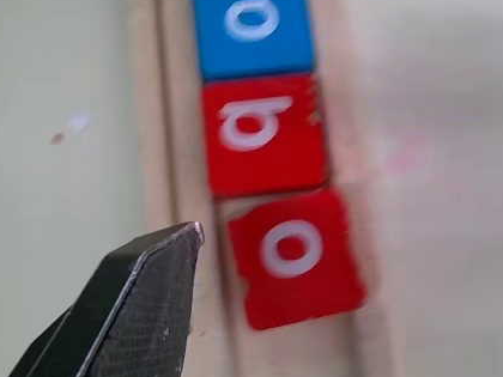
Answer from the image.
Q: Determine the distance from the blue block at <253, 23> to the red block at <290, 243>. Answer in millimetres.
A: roughly 61 millimetres
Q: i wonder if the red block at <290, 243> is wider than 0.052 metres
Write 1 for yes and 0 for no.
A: 0
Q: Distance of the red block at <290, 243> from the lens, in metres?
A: Approximately 0.115 metres.
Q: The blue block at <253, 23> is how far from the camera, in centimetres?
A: 12.7 centimetres.
